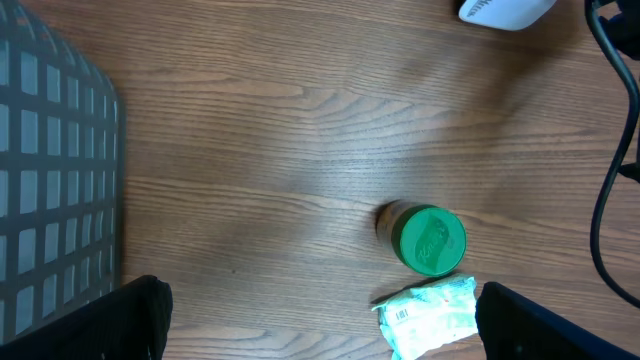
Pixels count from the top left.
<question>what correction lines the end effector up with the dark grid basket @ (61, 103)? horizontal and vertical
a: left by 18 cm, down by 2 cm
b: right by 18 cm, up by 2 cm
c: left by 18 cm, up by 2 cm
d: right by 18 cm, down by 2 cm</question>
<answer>c</answer>
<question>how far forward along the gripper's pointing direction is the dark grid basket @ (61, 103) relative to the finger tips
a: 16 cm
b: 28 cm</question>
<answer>a</answer>
